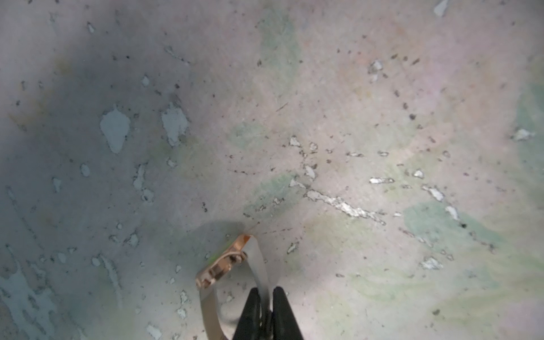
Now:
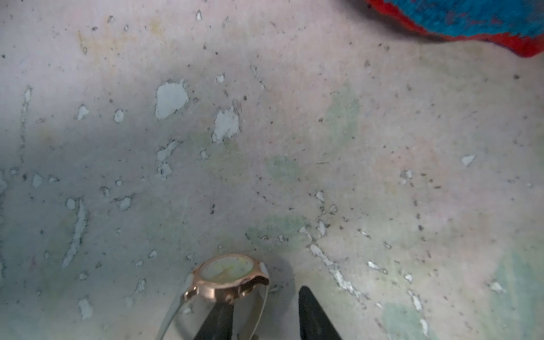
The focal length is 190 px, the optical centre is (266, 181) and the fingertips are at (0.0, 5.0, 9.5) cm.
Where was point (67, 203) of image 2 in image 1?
[92, 262]
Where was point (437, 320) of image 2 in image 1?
[464, 200]
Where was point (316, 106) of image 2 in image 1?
[248, 51]
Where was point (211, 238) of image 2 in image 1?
[216, 232]
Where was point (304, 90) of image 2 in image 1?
[228, 41]
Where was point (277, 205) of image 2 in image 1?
[259, 173]
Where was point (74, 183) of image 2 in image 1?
[88, 244]
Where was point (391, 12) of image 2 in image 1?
out of view
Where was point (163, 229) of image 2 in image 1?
[174, 245]
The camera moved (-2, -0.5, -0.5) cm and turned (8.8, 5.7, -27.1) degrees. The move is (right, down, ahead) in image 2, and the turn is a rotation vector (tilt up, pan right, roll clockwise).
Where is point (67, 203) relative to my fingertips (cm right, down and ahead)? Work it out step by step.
In image 1: (92, 262)
Lens distortion: small, but non-square pixels can throw off triangulation
Estimated depth ≈ 10.9 cm
Right of the camera ≈ -11.4 cm
Down from the camera ≈ 1.1 cm
From the fingertips = (right, down, depth) - fingertips = (-11.4, 1.1, 10.9) - (0.0, 5.0, 9.5) = (-11.4, -3.9, 1.4) cm
Would the fingertips close on that exact spot? no
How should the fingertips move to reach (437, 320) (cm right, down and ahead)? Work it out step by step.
In image 1: (464, 200)
Lens distortion: small
With the camera's turn undone = (464, 200) rotated by (-8.8, -5.7, 27.1) degrees = (404, 309)
Disparity in x = 404 - 437 = -33 px
Pixels from centre = 404 - 266 = 138 px
Depth = (focal length × move right - pixels from centre × move ahead) / disparity = (190 × (-2) - 138 × (-0.5)) / (-33) = (-380 - (-69)) / (-33) = -311 / (-33) = 9.4 cm
Right of the camera ≈ 8.5 cm
Down from the camera ≈ 6.4 cm
From the fingertips = (right, down, depth) - fingertips = (8.5, 6.4, 9.4) - (0.0, 5.0, 9.5) = (8.5, 1.4, -0.1) cm
Would the fingertips close on that exact spot? no
